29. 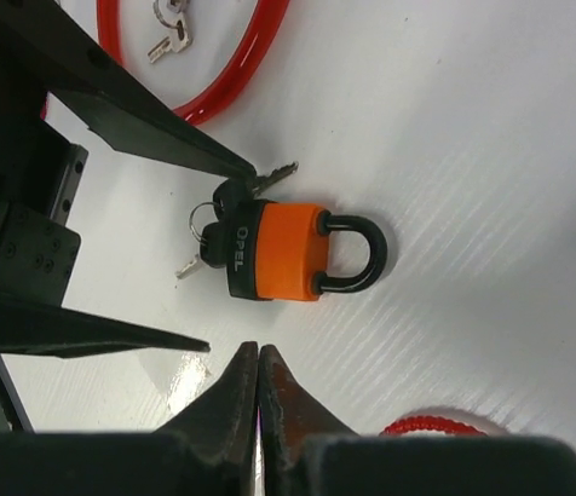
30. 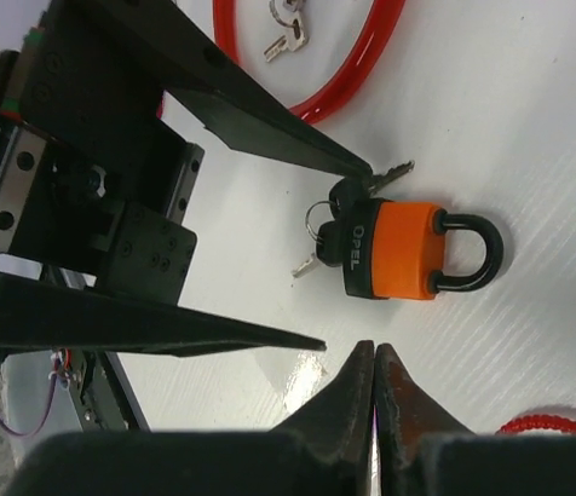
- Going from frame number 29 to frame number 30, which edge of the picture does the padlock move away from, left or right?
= left
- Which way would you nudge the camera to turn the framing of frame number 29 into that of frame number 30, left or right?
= left
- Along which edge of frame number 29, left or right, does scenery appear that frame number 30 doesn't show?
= right
